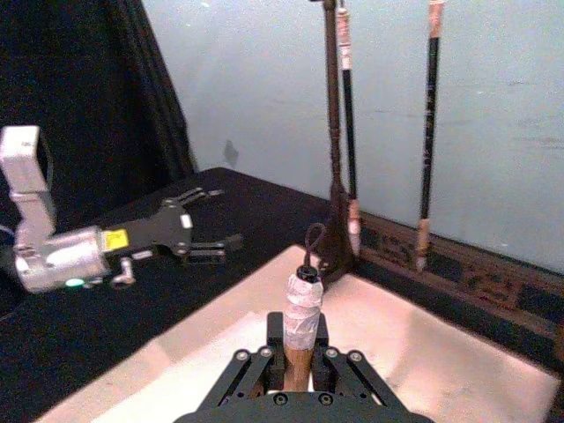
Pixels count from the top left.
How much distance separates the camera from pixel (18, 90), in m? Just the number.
0.725

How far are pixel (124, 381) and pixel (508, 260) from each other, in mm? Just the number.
493

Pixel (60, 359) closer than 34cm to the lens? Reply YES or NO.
NO

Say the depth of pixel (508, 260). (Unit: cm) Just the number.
44.8

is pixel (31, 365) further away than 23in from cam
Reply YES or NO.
NO

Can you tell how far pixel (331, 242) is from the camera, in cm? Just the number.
43.7

